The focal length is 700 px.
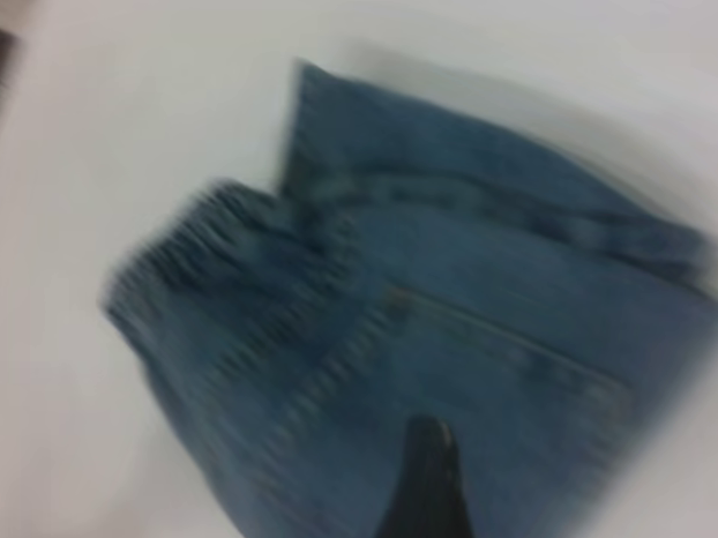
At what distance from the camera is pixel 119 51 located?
617 millimetres

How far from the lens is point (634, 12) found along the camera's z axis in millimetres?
323

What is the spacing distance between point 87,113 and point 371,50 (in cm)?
33.0

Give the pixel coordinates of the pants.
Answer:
(447, 305)

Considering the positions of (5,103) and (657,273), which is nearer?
(657,273)

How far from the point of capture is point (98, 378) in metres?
0.551

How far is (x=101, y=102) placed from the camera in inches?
24.59

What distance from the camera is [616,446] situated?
28.9 cm

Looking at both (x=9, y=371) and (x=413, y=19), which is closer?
(x=413, y=19)

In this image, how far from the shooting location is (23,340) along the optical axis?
0.642 metres

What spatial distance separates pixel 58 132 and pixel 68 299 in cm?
17.3

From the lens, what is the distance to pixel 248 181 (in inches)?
18.65

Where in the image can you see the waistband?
(206, 258)

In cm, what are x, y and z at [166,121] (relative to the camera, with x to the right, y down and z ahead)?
(-15.1, -11.6, 55.5)

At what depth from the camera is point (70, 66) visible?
0.671m

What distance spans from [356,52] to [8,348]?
44.9 cm

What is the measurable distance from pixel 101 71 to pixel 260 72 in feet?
0.730

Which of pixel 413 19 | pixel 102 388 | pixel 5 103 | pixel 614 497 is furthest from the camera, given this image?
pixel 5 103

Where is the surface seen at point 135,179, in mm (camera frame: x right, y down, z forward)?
(-181, -73, 570)
